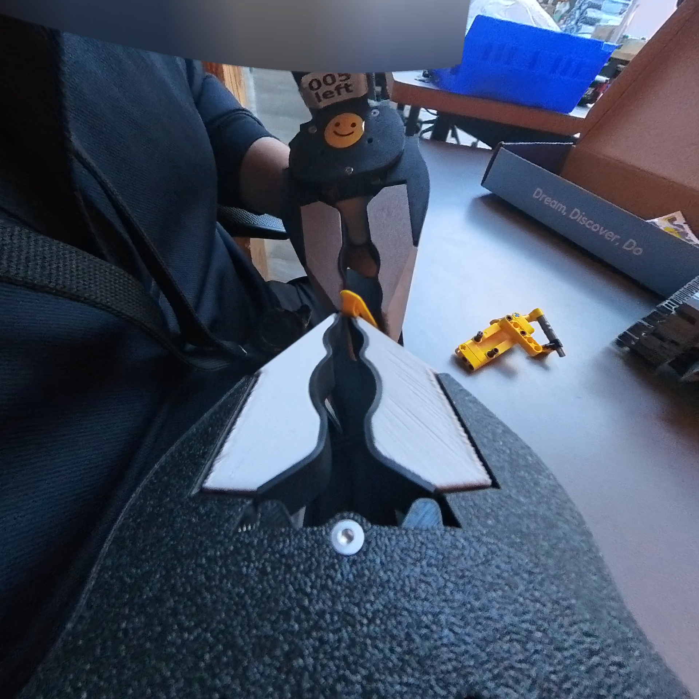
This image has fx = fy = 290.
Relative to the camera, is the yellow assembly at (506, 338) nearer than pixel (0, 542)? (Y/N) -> N
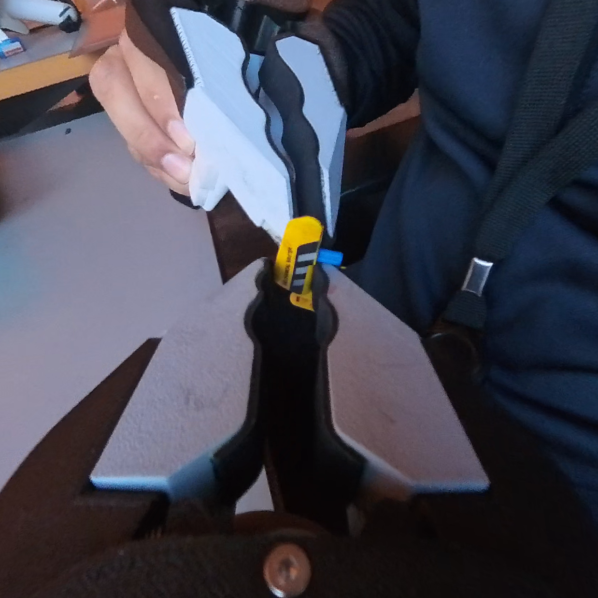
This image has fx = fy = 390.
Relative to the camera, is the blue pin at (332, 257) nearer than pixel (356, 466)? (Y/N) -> N
